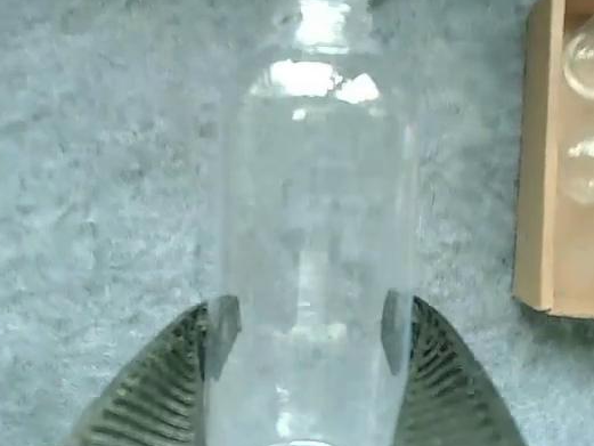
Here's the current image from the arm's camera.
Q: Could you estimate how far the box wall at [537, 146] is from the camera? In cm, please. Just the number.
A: 24.7
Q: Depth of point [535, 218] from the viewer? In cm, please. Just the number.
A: 23.9
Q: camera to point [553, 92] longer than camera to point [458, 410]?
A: yes
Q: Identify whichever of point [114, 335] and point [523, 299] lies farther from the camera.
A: point [114, 335]
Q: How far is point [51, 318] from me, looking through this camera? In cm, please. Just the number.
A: 29.5
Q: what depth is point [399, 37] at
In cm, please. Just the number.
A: 27.0
